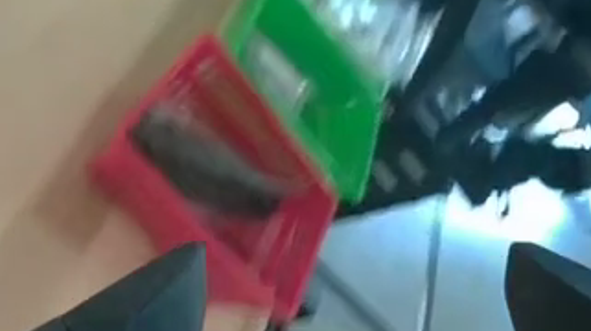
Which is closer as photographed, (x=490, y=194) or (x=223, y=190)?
(x=223, y=190)

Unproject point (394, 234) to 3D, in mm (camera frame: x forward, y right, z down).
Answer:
(2336, 393, 271)

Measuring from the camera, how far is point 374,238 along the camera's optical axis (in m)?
2.21

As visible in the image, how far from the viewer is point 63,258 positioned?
31.8cm

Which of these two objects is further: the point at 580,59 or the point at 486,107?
the point at 486,107

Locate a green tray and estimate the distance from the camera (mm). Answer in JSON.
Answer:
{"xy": [317, 32], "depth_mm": 485}

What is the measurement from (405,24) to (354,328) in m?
1.56

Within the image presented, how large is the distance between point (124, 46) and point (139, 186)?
117 millimetres

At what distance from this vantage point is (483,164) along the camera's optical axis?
723mm

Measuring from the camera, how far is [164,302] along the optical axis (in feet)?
0.27

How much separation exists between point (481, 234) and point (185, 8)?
2.75 meters

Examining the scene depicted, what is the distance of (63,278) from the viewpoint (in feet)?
1.03

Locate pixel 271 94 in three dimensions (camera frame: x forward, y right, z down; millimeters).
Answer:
(485, -19, -57)

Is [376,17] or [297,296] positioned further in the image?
[376,17]

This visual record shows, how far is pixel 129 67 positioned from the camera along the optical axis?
39.1cm

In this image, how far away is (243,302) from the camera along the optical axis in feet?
1.19

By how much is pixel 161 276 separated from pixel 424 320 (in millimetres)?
2332

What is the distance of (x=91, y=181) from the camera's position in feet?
1.13
